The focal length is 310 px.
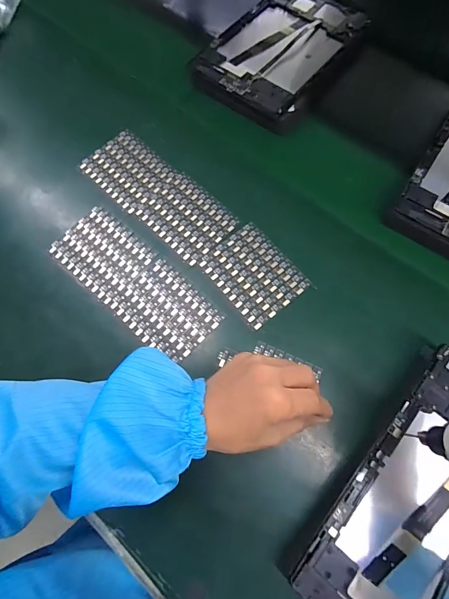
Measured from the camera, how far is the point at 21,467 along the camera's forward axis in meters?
0.23

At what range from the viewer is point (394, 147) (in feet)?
1.81

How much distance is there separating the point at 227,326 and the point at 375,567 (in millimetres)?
230

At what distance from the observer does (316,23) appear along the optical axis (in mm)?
447

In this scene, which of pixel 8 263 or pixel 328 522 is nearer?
pixel 328 522

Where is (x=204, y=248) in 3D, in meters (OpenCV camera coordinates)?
(-0.023, -0.058, 0.355)

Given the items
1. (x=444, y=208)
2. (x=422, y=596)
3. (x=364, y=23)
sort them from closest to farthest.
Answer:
(x=422, y=596)
(x=444, y=208)
(x=364, y=23)

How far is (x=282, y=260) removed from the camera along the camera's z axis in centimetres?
35.0

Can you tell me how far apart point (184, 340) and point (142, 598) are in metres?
0.22

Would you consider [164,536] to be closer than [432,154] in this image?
Yes

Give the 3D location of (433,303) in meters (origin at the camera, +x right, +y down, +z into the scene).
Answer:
(0.222, 0.004, 0.332)

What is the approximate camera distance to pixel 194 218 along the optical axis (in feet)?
1.20

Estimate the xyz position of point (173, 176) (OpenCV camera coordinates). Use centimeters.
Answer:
(-6.3, -15.2, 38.5)

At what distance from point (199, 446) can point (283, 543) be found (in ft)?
0.41

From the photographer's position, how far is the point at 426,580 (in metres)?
0.25

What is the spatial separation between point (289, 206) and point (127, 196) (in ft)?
0.65

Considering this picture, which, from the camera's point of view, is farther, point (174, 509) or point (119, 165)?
point (119, 165)

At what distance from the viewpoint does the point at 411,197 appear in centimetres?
35.0

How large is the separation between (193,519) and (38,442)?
15.3cm

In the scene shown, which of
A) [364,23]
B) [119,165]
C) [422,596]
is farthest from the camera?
[364,23]

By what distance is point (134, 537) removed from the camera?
0.896ft

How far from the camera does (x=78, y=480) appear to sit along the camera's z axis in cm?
23.3

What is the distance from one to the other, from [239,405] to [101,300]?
192mm
